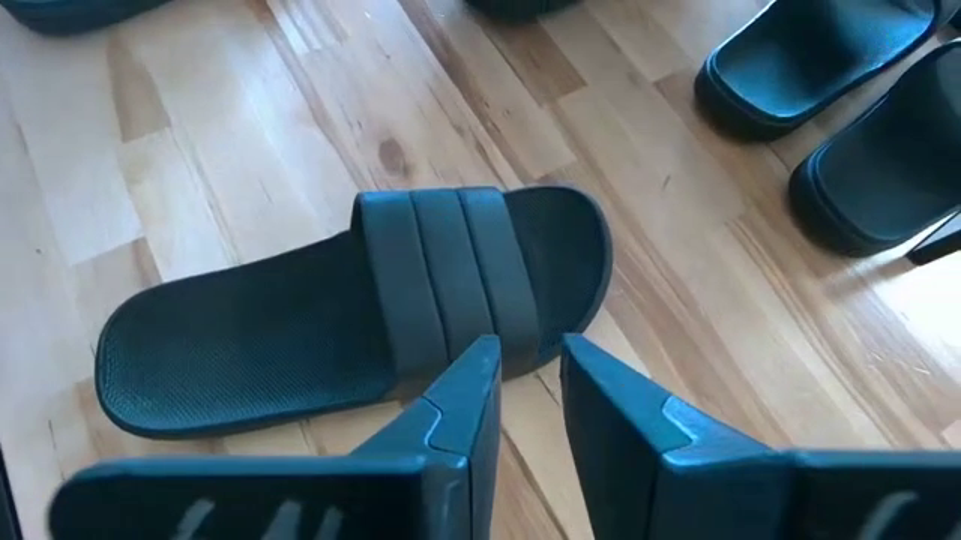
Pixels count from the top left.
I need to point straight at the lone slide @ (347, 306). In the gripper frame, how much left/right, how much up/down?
Left: 8.4 centimeters, down: 4.9 centimeters

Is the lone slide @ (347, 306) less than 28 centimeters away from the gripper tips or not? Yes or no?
Yes

